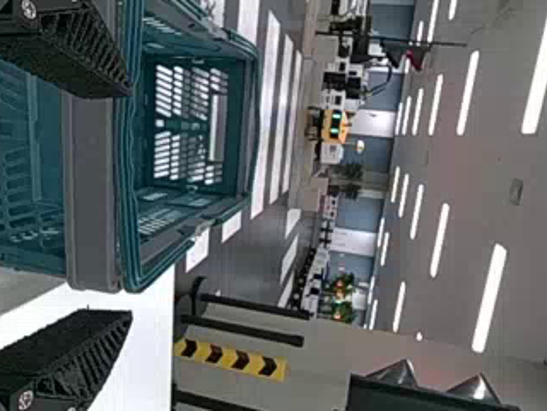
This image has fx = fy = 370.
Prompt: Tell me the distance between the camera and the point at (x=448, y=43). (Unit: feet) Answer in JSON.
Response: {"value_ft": 19.5}

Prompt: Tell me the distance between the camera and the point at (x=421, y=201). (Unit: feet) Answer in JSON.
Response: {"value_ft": 26.3}

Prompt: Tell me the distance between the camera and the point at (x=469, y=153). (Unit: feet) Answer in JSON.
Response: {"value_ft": 17.7}

